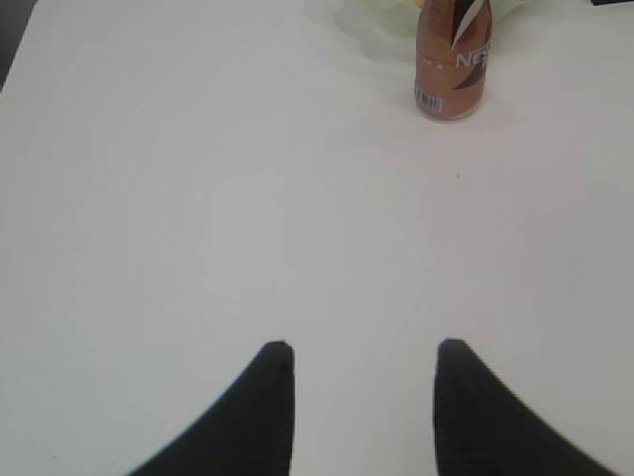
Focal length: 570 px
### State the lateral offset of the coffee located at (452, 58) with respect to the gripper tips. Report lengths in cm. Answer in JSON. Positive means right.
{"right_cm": 6.9}

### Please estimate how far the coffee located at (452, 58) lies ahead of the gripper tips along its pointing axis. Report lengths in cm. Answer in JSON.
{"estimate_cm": 35.1}

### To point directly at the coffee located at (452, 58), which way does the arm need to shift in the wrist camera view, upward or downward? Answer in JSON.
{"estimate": "up"}

